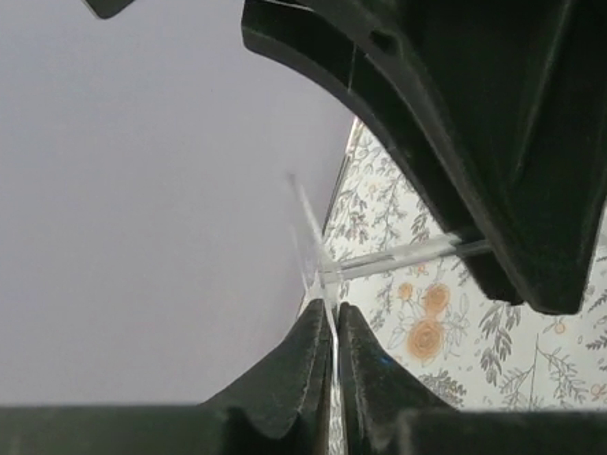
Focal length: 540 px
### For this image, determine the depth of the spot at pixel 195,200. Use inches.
The depth is 22.4 in.

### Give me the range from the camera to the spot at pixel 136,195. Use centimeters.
Maybe 52.8 cm.

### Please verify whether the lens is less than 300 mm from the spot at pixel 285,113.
nope

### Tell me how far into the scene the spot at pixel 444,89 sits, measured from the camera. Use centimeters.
Estimated at 13.0 cm.

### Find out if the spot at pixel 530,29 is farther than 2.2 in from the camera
yep

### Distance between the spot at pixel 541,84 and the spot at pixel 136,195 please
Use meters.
Straight line: 0.457 m.

